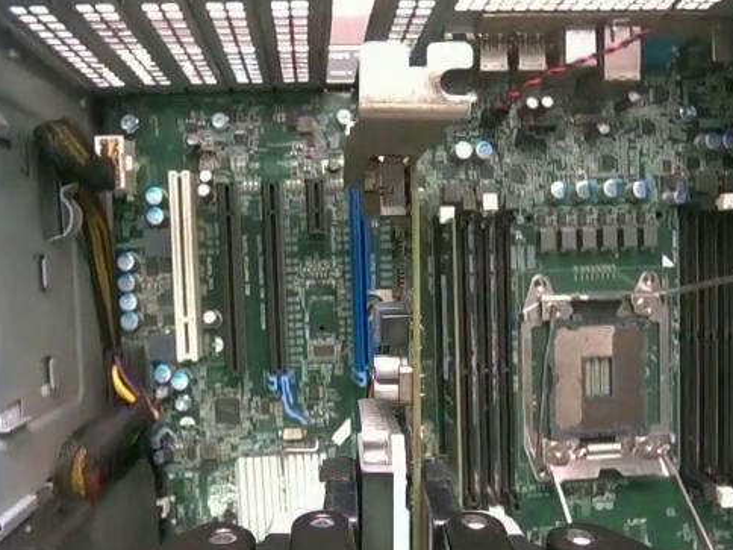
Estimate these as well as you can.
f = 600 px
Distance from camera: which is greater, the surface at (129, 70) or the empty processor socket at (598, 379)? The empty processor socket at (598, 379)
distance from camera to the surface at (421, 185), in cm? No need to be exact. 29 centimetres
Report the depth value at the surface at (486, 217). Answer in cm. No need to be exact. 28 centimetres
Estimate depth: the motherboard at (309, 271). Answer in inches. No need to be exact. 11 inches
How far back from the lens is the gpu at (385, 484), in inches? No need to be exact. 5 inches
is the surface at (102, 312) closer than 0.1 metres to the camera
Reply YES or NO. NO
